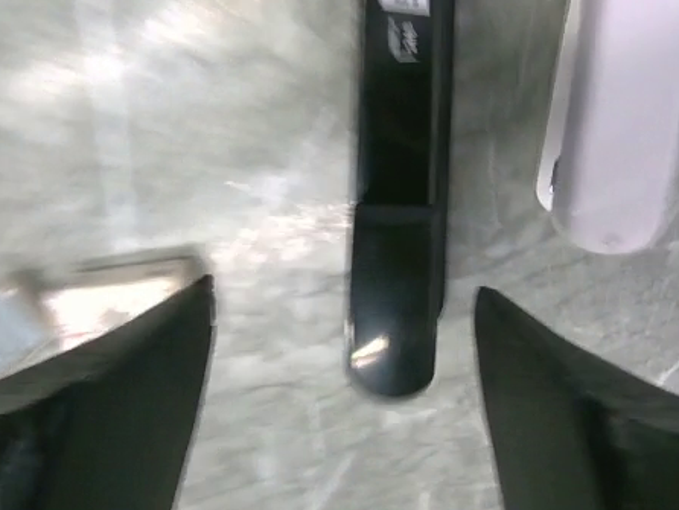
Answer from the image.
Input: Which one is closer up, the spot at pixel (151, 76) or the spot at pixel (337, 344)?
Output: The spot at pixel (151, 76)
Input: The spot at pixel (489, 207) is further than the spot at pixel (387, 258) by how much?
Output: 3.9 cm
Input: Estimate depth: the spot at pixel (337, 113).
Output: 21.4 cm
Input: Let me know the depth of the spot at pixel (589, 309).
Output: 23.2 cm
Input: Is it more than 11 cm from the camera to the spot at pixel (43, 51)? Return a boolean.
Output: True
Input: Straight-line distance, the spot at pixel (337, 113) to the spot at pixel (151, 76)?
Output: 6.9 cm
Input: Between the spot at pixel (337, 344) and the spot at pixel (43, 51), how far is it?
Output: 15.9 cm
